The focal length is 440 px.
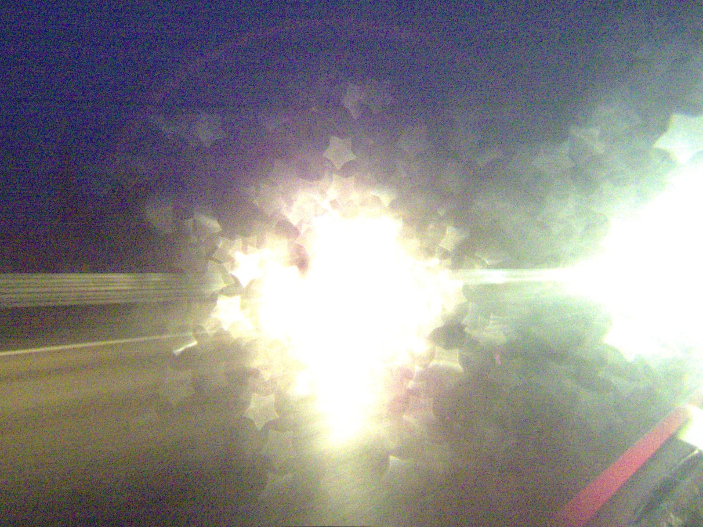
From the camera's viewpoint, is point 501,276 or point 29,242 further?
point 501,276

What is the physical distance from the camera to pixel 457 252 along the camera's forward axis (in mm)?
27096

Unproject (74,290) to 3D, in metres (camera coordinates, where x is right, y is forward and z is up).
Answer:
(-6.61, 10.05, -0.61)

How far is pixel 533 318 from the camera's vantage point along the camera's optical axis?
1163 cm

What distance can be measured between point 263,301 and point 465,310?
6.33 metres

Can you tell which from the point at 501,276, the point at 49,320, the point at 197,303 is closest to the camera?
the point at 49,320

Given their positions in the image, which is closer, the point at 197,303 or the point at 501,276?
the point at 197,303

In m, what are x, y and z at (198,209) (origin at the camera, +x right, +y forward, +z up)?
(-5.87, 16.40, 1.98)

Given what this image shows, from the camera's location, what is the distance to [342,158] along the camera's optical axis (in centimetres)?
208

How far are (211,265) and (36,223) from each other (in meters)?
6.59

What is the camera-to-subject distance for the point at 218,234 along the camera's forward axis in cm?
1772

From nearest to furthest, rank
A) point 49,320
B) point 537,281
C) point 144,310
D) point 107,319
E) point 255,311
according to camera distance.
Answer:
point 49,320
point 107,319
point 144,310
point 255,311
point 537,281

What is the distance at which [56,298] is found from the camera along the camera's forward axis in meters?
9.83

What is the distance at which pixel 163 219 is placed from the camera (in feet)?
49.7

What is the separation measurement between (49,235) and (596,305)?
17.4m

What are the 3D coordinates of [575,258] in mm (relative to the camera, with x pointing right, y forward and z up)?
(21266, 42798, 460)

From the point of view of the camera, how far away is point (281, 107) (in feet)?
4.70

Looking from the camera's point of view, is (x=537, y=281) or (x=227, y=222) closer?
(x=227, y=222)

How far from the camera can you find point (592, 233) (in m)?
41.5

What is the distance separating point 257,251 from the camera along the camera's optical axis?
17074mm

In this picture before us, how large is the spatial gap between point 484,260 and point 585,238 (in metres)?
19.0

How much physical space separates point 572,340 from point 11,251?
14.4 metres

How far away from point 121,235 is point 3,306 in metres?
6.37
